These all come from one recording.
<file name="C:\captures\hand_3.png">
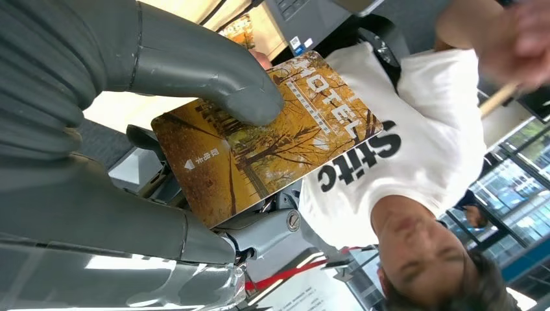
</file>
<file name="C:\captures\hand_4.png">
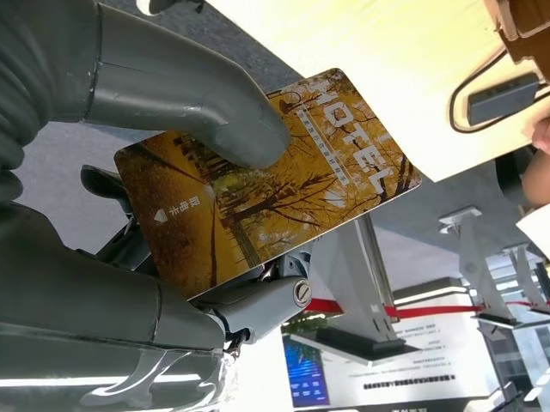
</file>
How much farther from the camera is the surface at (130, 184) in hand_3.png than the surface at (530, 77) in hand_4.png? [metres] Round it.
1.5 m
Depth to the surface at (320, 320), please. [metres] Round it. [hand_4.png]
Approx. 1.5 m
